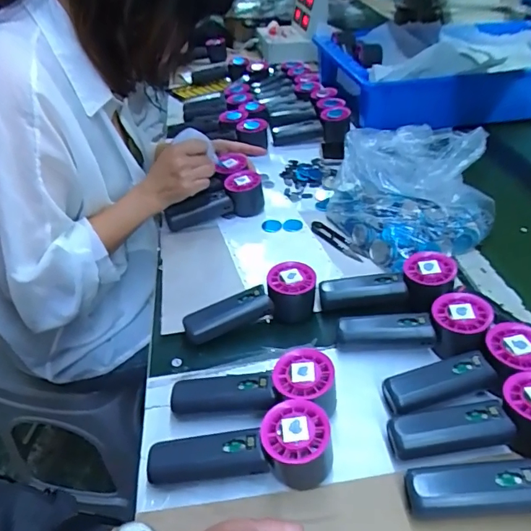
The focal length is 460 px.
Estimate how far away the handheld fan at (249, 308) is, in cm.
53.1
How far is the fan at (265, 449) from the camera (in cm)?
39.1
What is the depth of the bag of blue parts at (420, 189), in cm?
67.6
